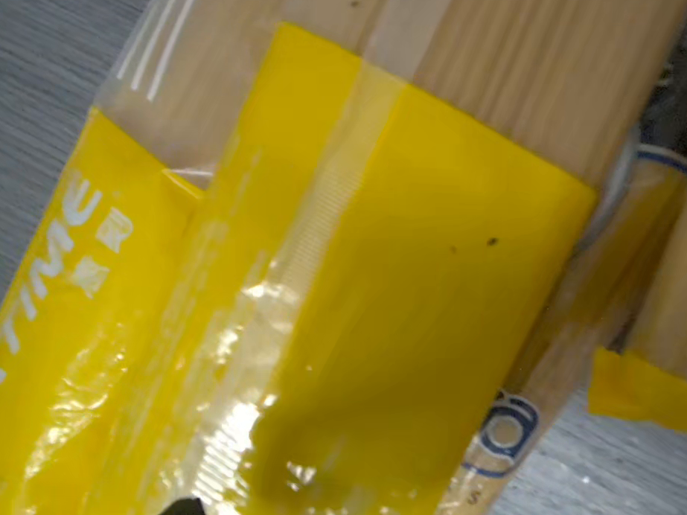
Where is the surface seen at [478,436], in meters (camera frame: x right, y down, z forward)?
(0.036, 0.044, 0.129)

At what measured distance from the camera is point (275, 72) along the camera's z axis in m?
0.117

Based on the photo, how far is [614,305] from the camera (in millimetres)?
119

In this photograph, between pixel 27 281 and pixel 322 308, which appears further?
pixel 27 281

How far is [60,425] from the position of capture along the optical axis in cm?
15.5

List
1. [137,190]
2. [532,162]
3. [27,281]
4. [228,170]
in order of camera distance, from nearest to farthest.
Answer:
1. [532,162]
2. [228,170]
3. [137,190]
4. [27,281]

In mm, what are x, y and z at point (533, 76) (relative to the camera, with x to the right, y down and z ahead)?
(39, -36, 98)

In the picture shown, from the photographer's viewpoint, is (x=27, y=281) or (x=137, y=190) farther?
(x=27, y=281)

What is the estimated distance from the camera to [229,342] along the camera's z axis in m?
0.120

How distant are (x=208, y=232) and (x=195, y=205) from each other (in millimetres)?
18

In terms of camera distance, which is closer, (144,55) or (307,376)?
(307,376)

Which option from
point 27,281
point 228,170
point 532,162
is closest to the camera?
point 532,162

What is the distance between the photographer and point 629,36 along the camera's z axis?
0.309 ft

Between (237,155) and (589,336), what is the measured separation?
9.6 centimetres

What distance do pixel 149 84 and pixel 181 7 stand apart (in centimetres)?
2.2

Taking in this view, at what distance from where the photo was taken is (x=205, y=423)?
12.3 cm

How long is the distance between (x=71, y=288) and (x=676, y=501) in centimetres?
18.2

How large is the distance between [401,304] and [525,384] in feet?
0.141

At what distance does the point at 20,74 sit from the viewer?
0.672 ft

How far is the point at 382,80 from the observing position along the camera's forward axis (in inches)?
4.08

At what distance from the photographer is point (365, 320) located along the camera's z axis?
4.39 inches

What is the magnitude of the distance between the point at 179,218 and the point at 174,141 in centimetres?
2.1

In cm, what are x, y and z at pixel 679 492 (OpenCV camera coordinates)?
(10.2, 6.8, 13.7)
